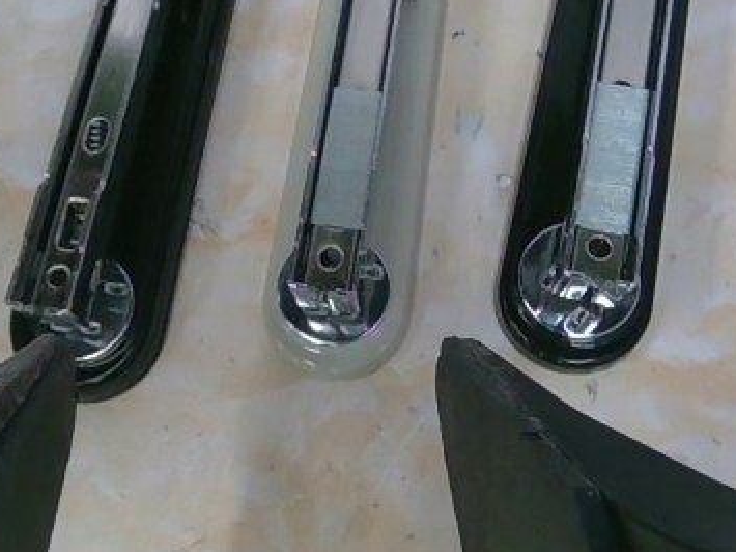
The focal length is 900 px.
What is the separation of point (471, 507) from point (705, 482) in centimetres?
4.5

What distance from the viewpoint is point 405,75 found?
0.783 ft

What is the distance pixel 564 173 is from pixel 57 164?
0.412 feet

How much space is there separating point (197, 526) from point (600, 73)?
14.6cm

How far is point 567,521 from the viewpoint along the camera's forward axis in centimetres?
9.0

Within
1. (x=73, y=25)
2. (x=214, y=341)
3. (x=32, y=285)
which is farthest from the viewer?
(x=73, y=25)

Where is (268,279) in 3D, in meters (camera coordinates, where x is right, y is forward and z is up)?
(-0.027, 0.236, -0.001)

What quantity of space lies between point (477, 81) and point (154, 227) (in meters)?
0.10

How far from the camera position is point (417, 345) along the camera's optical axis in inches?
9.06

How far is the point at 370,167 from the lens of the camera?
0.21m

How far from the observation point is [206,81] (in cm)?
24.4

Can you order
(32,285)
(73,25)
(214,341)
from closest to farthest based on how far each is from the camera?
(32,285) < (214,341) < (73,25)

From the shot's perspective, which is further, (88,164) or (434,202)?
(434,202)

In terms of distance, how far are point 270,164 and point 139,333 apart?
0.189ft

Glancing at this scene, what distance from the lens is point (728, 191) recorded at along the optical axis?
23.4cm

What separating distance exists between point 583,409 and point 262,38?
0.13 m

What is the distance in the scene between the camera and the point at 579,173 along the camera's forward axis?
0.20 m

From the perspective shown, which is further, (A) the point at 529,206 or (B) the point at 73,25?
(B) the point at 73,25

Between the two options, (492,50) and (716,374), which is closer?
(716,374)

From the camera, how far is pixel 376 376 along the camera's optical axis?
22.9 cm

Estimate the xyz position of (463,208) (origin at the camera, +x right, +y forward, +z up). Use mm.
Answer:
(24, 237, 18)

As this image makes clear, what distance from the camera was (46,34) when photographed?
25.9 cm

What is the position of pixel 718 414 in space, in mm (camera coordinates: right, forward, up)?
(82, 221, -32)
